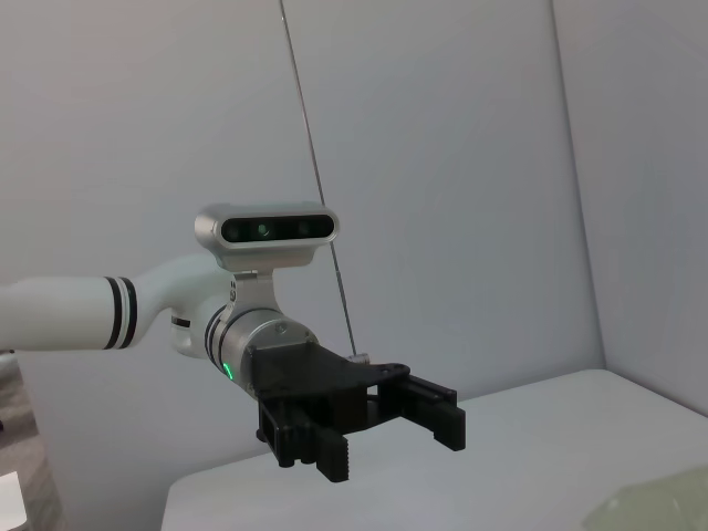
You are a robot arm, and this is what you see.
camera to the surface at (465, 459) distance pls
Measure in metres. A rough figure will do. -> 0.74
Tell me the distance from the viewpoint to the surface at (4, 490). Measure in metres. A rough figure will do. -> 1.87
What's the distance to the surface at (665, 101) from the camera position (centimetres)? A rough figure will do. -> 68
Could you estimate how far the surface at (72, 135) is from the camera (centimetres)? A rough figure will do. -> 78
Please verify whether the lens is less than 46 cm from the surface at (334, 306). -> no
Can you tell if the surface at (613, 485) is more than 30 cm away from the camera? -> yes
